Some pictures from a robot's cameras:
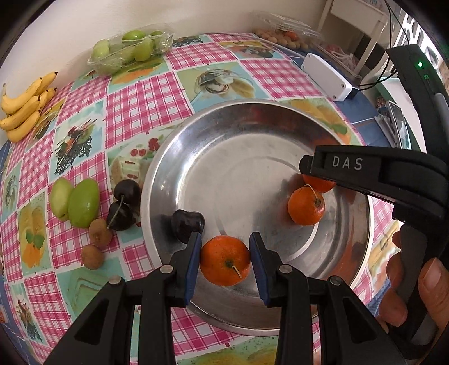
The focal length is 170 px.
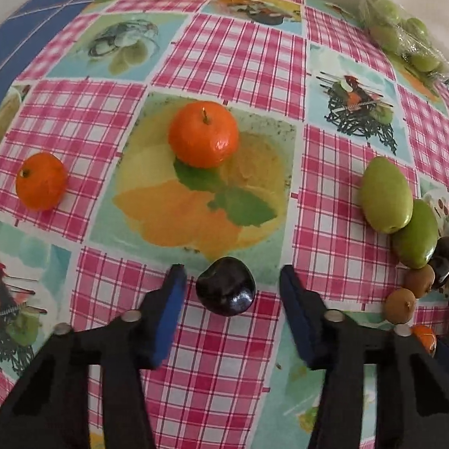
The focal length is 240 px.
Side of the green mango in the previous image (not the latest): left.
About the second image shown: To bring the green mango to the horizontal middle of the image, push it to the left.
